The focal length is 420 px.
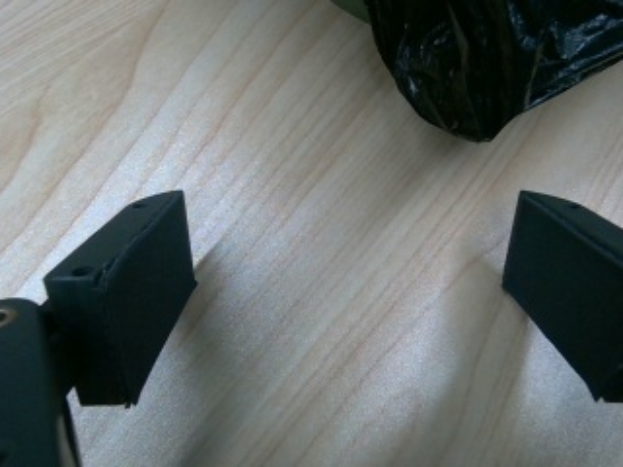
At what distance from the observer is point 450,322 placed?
9.9cm

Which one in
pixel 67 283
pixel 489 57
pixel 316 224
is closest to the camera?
pixel 67 283

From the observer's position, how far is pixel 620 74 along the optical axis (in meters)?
0.129

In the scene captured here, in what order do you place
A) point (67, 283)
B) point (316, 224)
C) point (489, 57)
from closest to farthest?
point (67, 283) → point (489, 57) → point (316, 224)

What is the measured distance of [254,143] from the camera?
12.1 cm

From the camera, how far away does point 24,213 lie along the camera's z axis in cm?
11.3

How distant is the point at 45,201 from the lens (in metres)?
0.114

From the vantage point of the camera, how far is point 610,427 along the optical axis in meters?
0.089

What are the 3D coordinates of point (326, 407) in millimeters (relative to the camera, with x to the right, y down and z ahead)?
(3, 38, 92)

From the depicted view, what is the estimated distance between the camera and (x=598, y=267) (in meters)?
0.066

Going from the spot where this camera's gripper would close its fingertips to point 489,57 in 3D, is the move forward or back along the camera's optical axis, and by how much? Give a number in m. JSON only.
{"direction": "back", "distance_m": 0.023}

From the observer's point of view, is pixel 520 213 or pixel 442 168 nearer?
pixel 520 213

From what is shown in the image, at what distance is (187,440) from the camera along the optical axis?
0.090 m

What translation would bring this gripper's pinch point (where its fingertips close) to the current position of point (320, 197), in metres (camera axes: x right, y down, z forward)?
(-0.005, -0.005, 0.006)

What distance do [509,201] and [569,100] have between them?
0.141 ft

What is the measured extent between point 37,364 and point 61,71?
0.112 meters

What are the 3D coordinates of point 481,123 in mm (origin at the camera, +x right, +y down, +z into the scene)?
(38, -24, 93)

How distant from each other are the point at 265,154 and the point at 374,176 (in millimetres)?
31

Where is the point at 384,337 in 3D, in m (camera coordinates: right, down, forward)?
(0.017, 0.024, 0.098)

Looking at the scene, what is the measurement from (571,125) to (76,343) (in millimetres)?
135

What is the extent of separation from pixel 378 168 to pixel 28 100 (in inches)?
4.20

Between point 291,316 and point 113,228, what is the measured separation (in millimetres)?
44

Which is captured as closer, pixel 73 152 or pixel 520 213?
pixel 520 213

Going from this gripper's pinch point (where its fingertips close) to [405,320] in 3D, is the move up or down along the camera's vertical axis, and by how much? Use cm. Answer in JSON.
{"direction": "down", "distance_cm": 2.5}

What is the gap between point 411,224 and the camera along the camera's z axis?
10.9 cm

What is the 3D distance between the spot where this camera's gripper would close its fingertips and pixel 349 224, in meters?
0.004
